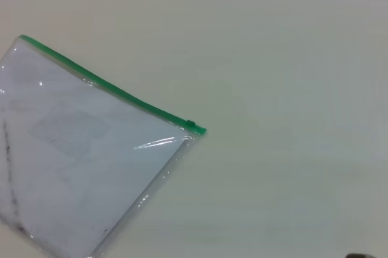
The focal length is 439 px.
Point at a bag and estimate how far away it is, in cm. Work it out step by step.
Position in the image: (80, 169)
Endpoints: (17, 229), (110, 84)
Apparent size = sqrt((110 - 17)^2 + (229 - 84)^2) = 172 px
Real size: about 23.2 cm
Depth = focal length * real size / apparent size = 439 * 23.2 / 172 = 59.2 cm
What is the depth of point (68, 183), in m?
0.556
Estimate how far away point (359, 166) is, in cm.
55.3
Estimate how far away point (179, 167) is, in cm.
56.4
